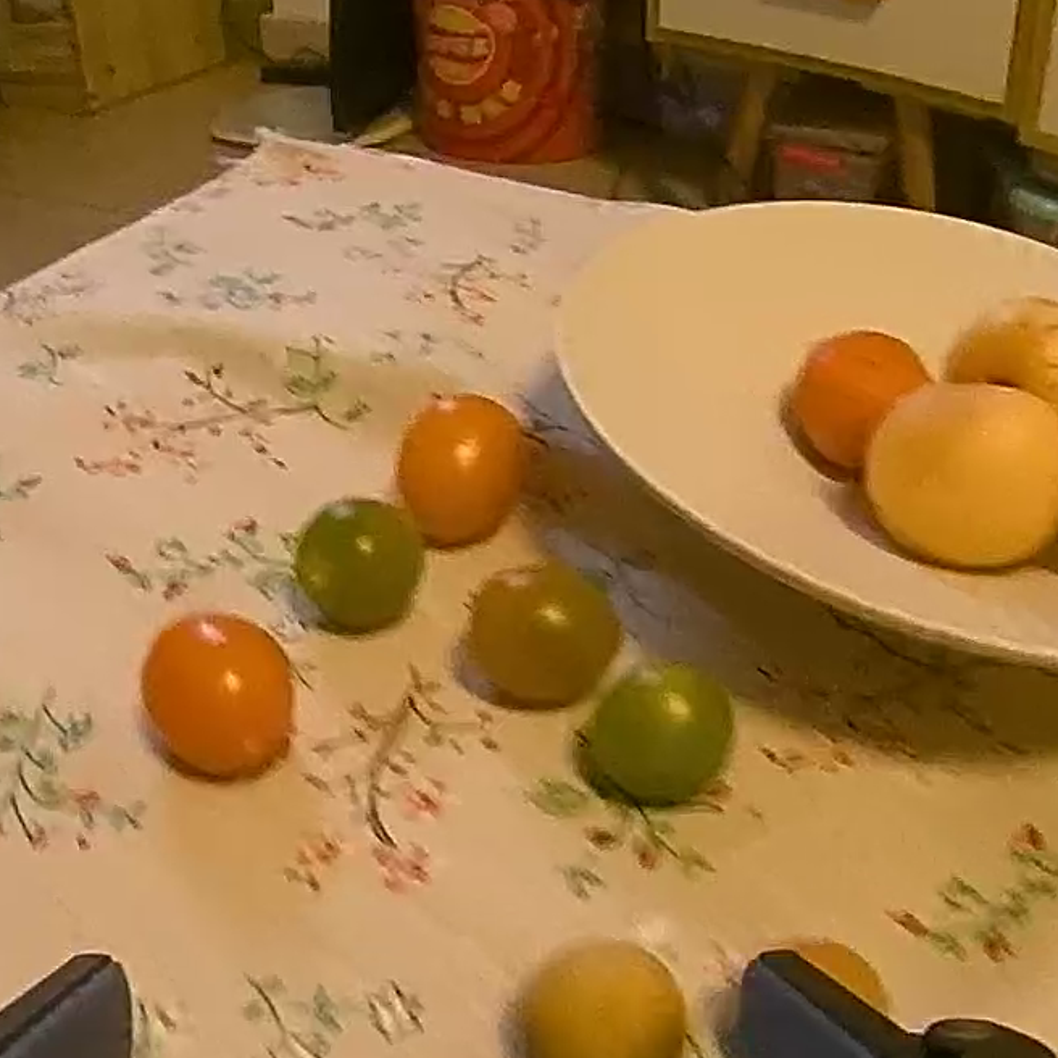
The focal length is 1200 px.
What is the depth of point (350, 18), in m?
1.222
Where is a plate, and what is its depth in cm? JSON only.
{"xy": [683, 337], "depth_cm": 30.9}
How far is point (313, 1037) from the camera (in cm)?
20.0
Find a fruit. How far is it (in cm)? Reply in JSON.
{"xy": [216, 679], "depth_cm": 23.1}
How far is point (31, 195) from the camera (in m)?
1.375
